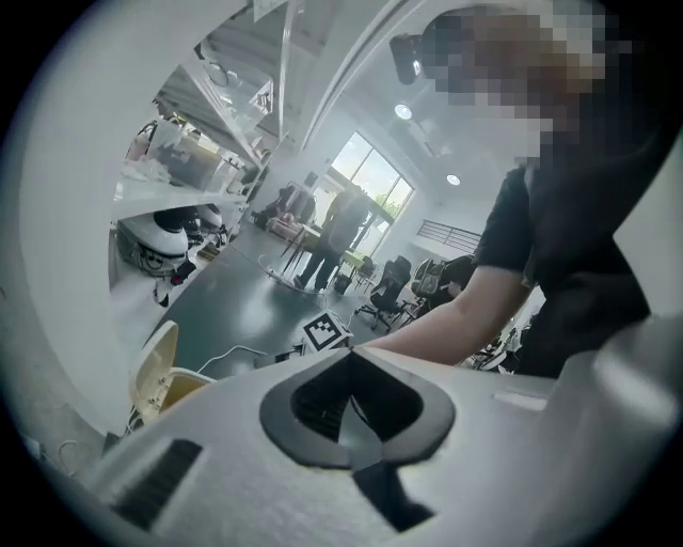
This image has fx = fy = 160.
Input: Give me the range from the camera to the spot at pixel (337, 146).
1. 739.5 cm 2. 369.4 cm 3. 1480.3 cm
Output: 2
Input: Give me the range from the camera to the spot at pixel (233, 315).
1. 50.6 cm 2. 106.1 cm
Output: 2
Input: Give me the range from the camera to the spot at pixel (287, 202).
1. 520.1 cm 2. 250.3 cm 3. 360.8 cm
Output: 3
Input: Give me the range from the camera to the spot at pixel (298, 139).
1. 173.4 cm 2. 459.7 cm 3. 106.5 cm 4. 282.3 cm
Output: 4
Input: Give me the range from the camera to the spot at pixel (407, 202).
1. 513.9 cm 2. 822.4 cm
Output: 1
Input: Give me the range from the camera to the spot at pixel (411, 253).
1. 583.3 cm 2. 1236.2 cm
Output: 1
